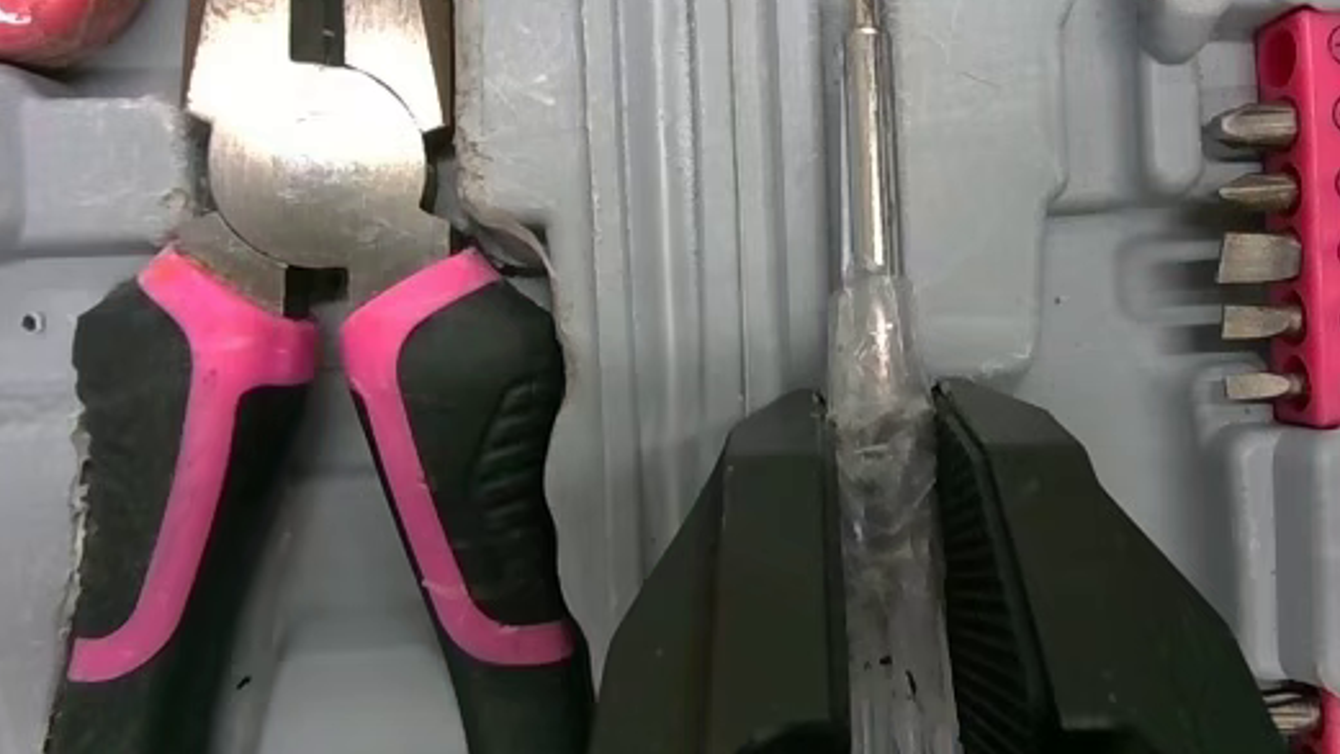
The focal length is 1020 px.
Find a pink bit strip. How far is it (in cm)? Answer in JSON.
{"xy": [245, 346], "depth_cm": 10.3}
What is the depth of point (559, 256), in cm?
11.0
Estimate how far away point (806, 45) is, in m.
0.11
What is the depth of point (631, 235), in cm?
11.0
